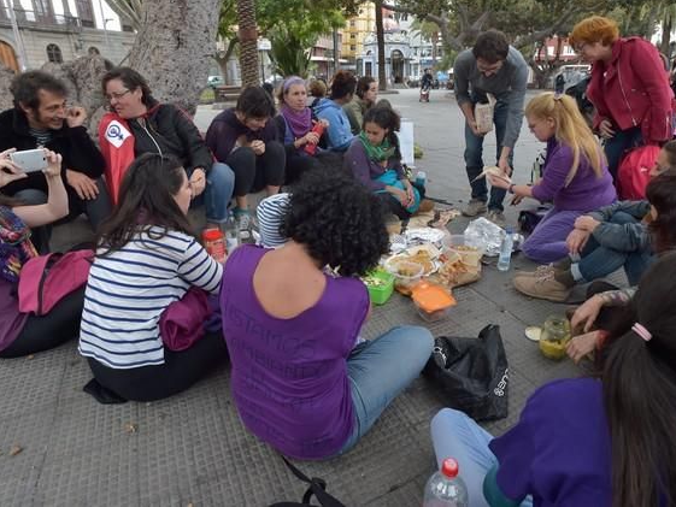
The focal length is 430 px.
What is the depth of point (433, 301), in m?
2.912
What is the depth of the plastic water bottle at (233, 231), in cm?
408.0
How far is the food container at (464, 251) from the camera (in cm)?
354.3
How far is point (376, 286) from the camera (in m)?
3.088
